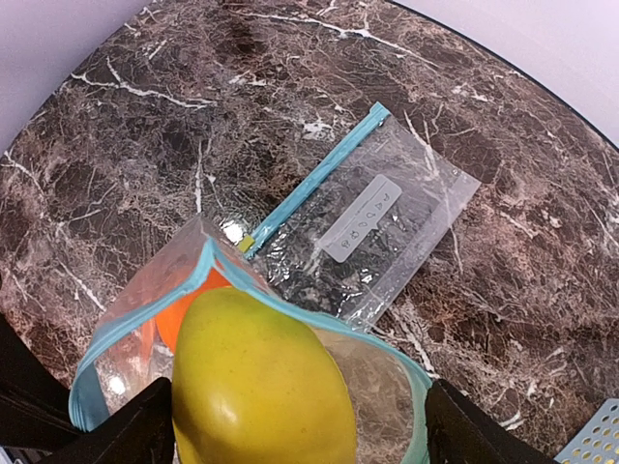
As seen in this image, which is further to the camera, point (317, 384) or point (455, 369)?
point (455, 369)

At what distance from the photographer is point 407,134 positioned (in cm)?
30.6

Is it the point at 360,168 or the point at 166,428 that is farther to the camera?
the point at 360,168

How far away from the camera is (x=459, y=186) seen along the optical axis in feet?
0.921

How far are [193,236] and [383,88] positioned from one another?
24.5 centimetres

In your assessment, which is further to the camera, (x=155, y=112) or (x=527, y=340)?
(x=155, y=112)

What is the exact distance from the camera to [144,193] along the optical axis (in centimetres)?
31.0

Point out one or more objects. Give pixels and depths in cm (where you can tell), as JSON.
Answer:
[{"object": "table", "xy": [145, 126], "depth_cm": 33.7}, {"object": "flat bag", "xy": [387, 227], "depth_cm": 27.9}, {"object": "big yellow fruit", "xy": [256, 387], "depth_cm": 7.7}, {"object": "orange", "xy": [179, 314]}]

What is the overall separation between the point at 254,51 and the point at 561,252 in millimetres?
405

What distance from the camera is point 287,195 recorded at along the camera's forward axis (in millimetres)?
297

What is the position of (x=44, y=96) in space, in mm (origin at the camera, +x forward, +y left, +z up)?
(383, 406, 216)

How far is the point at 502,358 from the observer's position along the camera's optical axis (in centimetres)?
23.8

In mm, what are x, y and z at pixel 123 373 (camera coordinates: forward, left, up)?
(258, 165, -131)

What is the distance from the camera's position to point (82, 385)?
0.223 feet

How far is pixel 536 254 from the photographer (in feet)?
0.855

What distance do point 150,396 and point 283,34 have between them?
1.339ft

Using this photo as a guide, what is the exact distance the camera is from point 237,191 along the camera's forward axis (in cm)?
30.2

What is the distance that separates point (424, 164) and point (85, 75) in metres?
0.476
